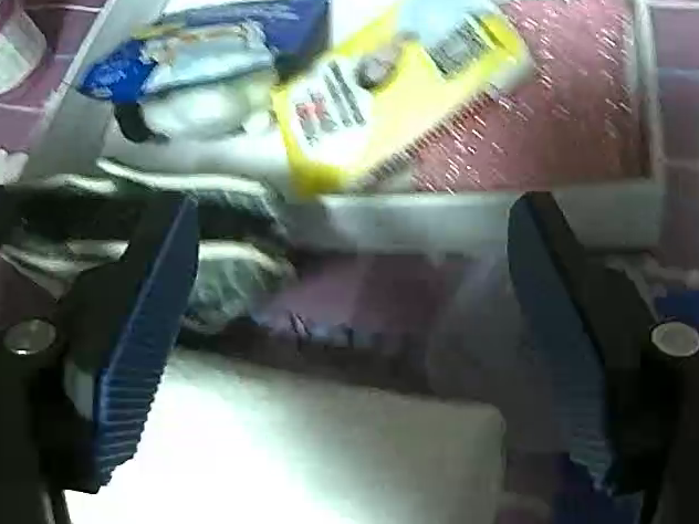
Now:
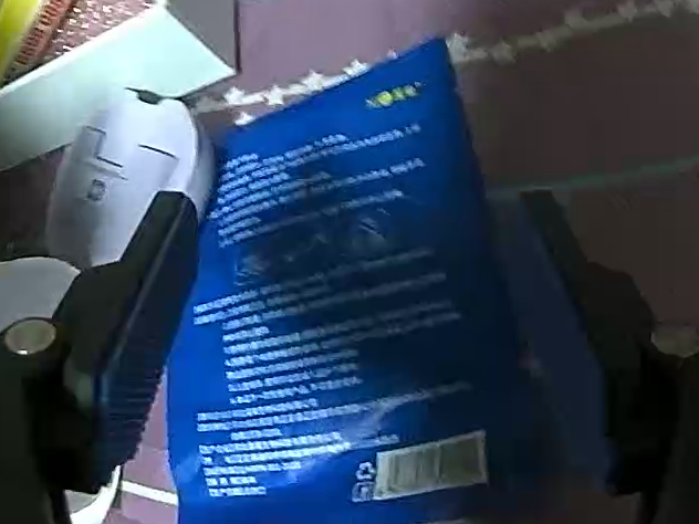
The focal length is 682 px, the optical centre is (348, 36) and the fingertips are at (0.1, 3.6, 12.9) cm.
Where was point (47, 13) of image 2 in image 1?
[461, 116]
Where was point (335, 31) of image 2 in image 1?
out of view
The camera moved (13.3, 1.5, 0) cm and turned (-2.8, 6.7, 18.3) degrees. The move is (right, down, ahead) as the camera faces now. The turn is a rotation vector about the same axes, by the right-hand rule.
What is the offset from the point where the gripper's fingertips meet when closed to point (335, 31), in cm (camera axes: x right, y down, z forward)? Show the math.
Same point in image 1: out of view, so can't triangulate
Depth: about 21.5 cm
Right of the camera = (x - centre x) * depth / focal length = (335 - 348) * 21.5 / 682 = -0.4 cm
Down from the camera = (y - centre y) * depth / focal length = (31 - 36) * 21.5 / 682 = -0.2 cm
Offset = (right, down, depth) - fingertips = (-0.4, -0.2, 21.5) - (0.1, 3.6, 12.9) = (-0.5, -3.8, 8.6) cm
Is that point where the fingertips would close? no
